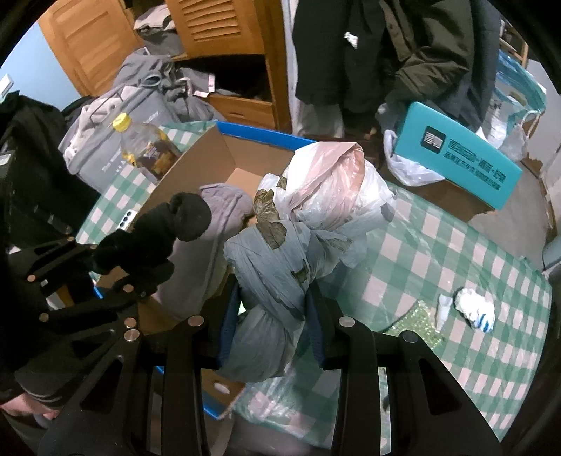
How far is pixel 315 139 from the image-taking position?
742 millimetres

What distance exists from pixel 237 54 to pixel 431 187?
713mm

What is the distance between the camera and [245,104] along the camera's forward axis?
0.76 meters

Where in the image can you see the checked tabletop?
(421, 246)

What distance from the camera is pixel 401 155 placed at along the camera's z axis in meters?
0.41

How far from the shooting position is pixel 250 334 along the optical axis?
0.312 feet

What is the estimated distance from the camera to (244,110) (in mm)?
796

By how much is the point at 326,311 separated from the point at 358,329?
1.7 centimetres

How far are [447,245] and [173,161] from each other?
1.594ft

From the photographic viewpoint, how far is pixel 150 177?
0.32 meters

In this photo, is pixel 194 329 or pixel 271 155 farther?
pixel 271 155

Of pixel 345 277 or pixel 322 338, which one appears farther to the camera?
pixel 345 277

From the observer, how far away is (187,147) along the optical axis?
0.44m

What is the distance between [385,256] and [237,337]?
0.25 meters

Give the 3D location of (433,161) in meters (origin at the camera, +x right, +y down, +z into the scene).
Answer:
(0.360, -0.146, 0.365)

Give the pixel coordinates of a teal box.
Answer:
(459,154)

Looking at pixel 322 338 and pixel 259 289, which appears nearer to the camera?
pixel 322 338

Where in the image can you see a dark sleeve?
(32, 368)

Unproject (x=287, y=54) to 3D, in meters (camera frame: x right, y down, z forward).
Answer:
(0.045, -0.501, 0.480)

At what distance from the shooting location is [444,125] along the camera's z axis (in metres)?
0.30
